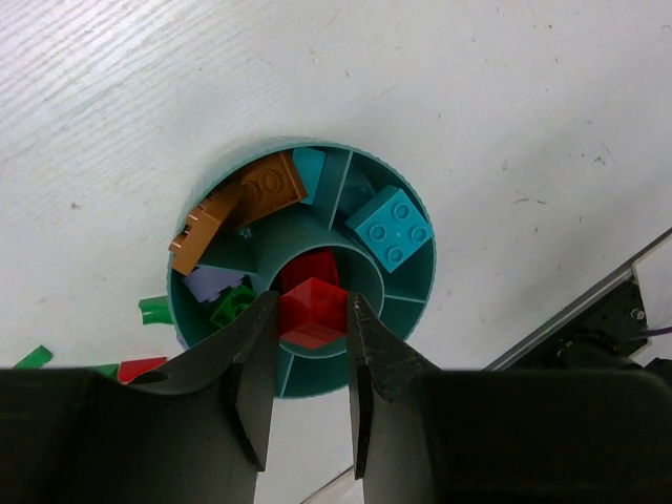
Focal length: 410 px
If a depth cutoff kept only the closer of the red brick at (314, 312) and the blue brick at (392, 230), would the red brick at (314, 312) be cut out? no
Making a collage where they overlap and the real depth order is kept, which of the red brick at (314, 312) or the blue brick at (392, 230) goes in front? the red brick
